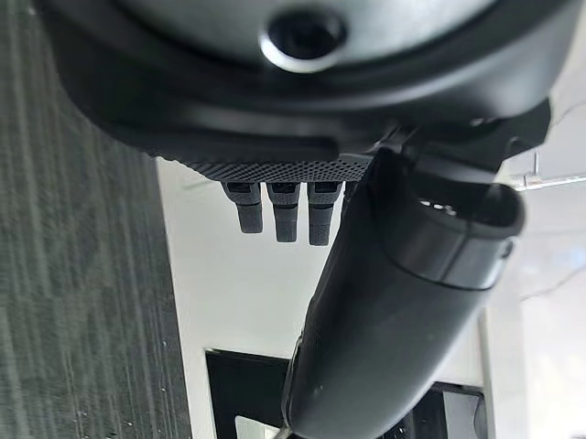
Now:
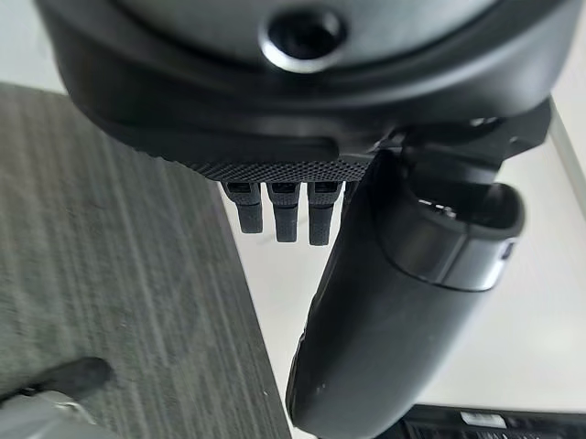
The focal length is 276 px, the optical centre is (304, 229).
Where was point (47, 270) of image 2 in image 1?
out of view
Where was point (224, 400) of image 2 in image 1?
[115, 342]
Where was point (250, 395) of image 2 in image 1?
[146, 342]
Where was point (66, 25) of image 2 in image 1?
on the gripper
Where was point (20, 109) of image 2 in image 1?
out of view
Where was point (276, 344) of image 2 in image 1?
[186, 295]
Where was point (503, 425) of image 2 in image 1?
hidden
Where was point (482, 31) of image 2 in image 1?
on the gripper
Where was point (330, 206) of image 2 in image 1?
on the gripper
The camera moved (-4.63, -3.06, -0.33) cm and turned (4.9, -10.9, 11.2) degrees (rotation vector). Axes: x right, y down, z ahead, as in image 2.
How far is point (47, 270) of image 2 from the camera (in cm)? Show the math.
Same point in image 1: out of view, so can't triangulate
Depth by eye ≈ 45.9 cm
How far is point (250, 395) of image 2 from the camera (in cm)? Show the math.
Same point in image 1: (146, 342)
Lens distortion: small
Without the rotation = (146, 342) rotated by (-4.9, 10.9, -11.2) degrees = (230, 383)
Parallax in x = 230 − 250 = -20 px
Pixels from centre = 230 − 304 = -74 px
Depth = (focal length × move right − pixels from centre × move ahead) ÷ parallax = (276 × (-4.63) − (-74) × (-0.33)) ÷ (-20) = (-1277.88 − 24.42) ÷ (-20) = -1302.3 ÷ (-20) = 65.1 cm
